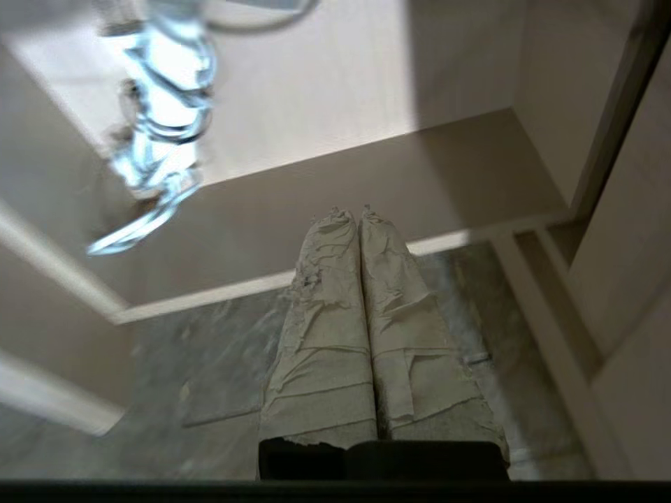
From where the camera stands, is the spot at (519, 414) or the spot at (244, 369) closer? spot at (519, 414)
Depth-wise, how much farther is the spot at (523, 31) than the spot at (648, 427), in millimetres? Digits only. 100
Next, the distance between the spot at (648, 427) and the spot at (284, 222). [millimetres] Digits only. 289
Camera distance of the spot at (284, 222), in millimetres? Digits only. 400
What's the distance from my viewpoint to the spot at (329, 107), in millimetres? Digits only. 397
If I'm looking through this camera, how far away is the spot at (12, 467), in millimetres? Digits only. 446
